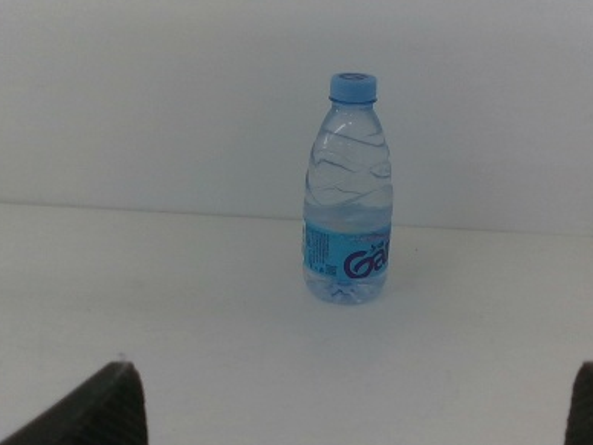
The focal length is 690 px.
Gripper-frame vertical error to the bottle cap at <353, 84>?
0.5 cm up
Lateral offset direction of the bottle cap at <353, 84> relative to the TCP: left or right?
Right
Is the bottle cap at <353, 84> beyond where the jaws end up after a 56 cm advance along their pointing direction? (yes/no)
No
